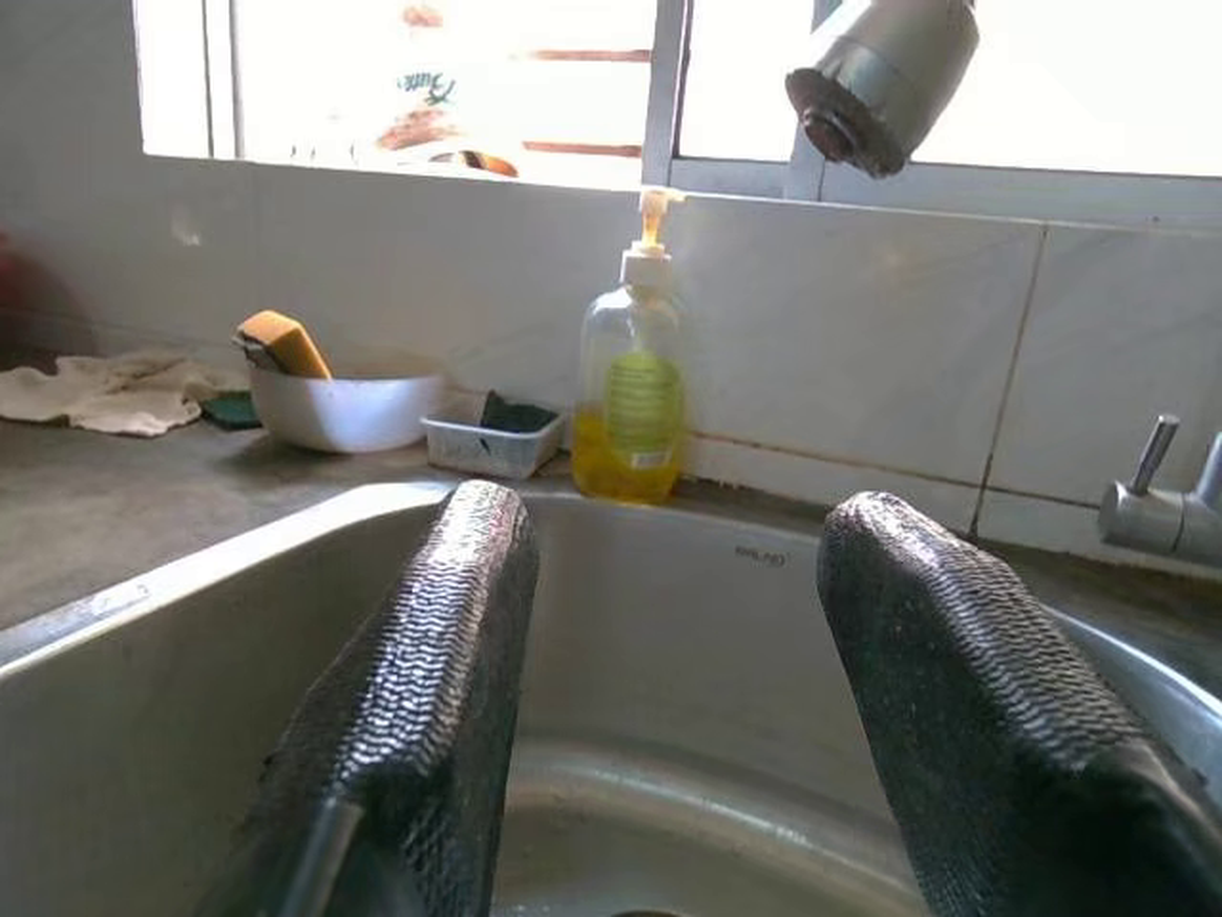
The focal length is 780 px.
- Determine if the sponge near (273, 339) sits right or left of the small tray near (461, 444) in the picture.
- left
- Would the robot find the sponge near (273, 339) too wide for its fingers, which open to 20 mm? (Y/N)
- Y
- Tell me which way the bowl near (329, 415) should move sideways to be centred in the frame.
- right
